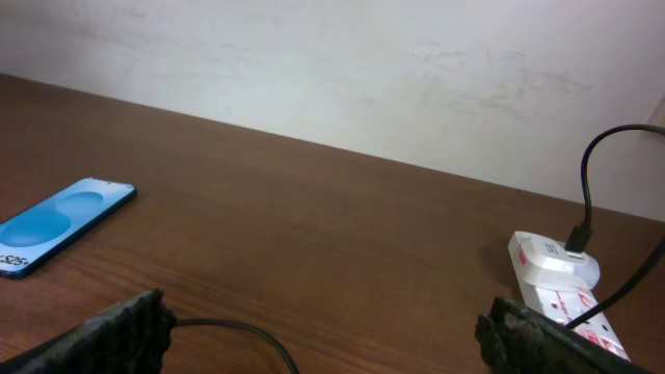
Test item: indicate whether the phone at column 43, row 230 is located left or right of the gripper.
left

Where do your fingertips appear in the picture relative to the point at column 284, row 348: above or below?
above

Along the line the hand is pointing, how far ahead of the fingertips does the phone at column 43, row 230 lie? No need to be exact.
21 cm

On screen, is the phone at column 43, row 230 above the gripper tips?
yes

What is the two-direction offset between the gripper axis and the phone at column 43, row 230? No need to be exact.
left 29 cm; down 11 cm

